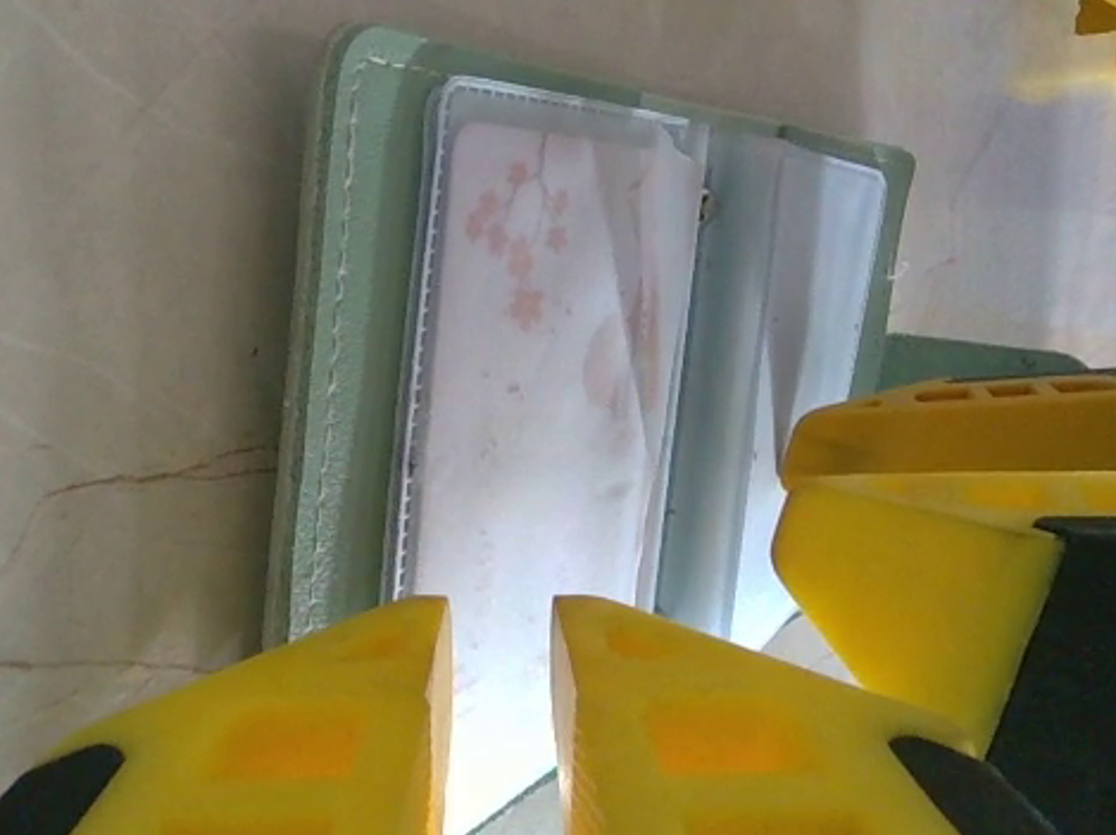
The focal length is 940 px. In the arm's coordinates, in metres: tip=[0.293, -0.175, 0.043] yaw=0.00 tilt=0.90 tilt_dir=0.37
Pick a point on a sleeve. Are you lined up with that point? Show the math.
Sleeve: at (546, 362)
Spot straight below the gripper: (399, 601)
Gap right in the picture ≈ 0.025 m
Gap up in the picture ≈ 0.022 m
Picture right, in the arm's axes = (cos(yaw), sin(yaw)) = (cos(0.00), sin(0.00)) = (1.000, 0.000)
Picture up, in the arm's axes = (-sin(yaw), cos(yaw)) = (0.000, 1.000)
Move = gap right × picture right + gap up × picture up = 0.025 × (1.000, 0.000) + 0.022 × (0.000, 1.000) = (0.025, 0.022) m
Target = tip + move = (0.293, -0.175) + (0.025, 0.022) = (0.318, -0.153) m
Distance to move = √(0.025² + 0.022²) = 0.033 m
Lined up (within 0.02 m)? 0.033 ≥ 0.02, so no
